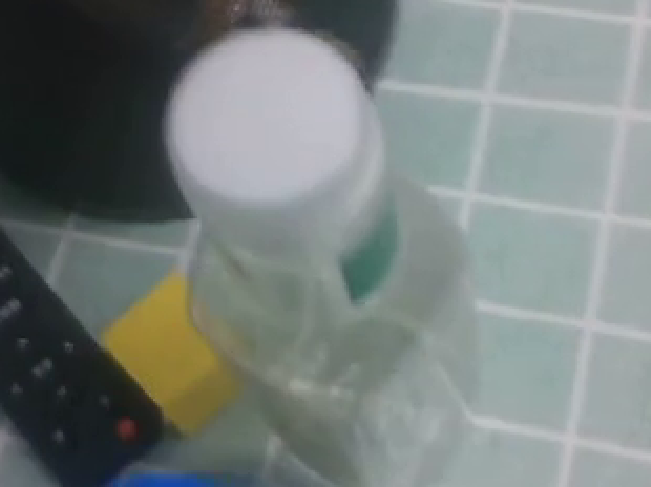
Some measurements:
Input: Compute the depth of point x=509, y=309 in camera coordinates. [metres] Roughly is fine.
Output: 0.43 metres.
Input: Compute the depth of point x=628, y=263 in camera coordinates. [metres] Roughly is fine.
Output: 0.43 metres.
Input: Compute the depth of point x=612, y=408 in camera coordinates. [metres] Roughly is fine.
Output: 0.42 metres.
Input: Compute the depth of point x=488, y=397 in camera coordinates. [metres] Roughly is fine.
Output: 0.42 metres.
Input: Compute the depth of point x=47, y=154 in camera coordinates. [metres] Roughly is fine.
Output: 0.45 metres.
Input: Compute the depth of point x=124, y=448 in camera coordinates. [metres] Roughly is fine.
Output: 0.42 metres.
